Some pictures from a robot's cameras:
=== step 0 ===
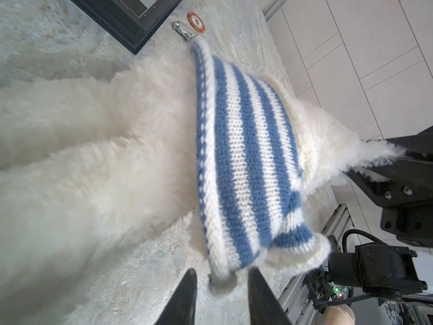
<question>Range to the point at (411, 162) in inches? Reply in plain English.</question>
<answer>The estimated depth of the point at (411, 162) from the camera is 5.4 in.</answer>
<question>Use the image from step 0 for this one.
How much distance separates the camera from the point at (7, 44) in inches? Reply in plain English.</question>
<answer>Looking through the camera, the point at (7, 44) is about 7.1 in away.</answer>
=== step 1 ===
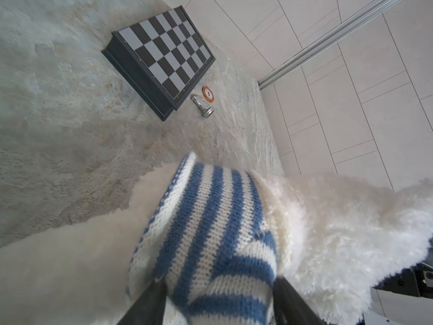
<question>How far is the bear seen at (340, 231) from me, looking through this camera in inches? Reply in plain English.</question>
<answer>Judging by eye, the bear seen at (340, 231) is 4.6 in from the camera.</answer>
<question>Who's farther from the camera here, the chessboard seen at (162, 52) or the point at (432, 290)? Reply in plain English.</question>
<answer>Out of the chessboard seen at (162, 52) and the point at (432, 290), the one further from the camera is the chessboard seen at (162, 52).</answer>
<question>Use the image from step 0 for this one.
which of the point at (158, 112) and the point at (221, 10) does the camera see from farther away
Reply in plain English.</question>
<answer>Seen from the camera, of the point at (158, 112) and the point at (221, 10) the further one is the point at (221, 10).</answer>
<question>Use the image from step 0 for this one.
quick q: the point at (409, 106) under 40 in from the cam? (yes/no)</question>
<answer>Yes.</answer>
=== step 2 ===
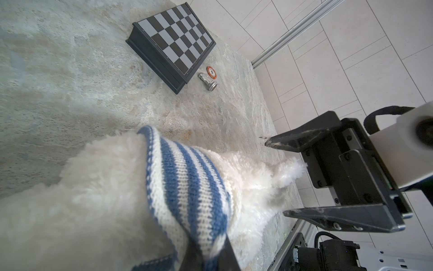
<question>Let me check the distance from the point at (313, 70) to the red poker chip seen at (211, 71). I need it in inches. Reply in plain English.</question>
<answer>A straight line from the point at (313, 70) to the red poker chip seen at (211, 71) would be 20.2 in long.</answer>
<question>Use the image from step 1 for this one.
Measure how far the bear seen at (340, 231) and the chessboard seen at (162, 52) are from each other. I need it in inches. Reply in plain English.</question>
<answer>The distance from the bear seen at (340, 231) to the chessboard seen at (162, 52) is 14.2 in.</answer>
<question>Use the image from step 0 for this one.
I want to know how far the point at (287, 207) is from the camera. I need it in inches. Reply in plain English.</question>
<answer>The distance from the camera to the point at (287, 207) is 3.4 in.</answer>
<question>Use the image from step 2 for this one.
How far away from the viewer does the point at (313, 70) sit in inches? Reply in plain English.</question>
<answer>The point at (313, 70) lies at roughly 26.5 in from the camera.</answer>
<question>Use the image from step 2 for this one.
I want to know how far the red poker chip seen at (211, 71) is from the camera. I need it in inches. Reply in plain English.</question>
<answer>Judging by eye, the red poker chip seen at (211, 71) is 18.4 in from the camera.</answer>
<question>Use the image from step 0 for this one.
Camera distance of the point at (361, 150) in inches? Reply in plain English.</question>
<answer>The camera is separated from the point at (361, 150) by 5.9 in.</answer>
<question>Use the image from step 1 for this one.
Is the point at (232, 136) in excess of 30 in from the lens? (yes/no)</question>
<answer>No.</answer>
